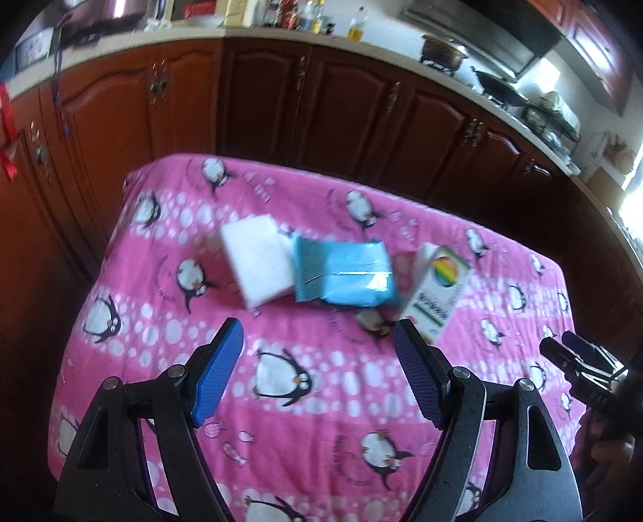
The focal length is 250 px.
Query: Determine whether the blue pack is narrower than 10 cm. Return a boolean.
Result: True
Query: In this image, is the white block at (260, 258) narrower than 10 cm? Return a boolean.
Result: True
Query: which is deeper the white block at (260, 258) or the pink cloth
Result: The white block.
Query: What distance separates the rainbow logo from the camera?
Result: ~24.5 cm.
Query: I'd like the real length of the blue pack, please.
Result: ~10.2 cm.
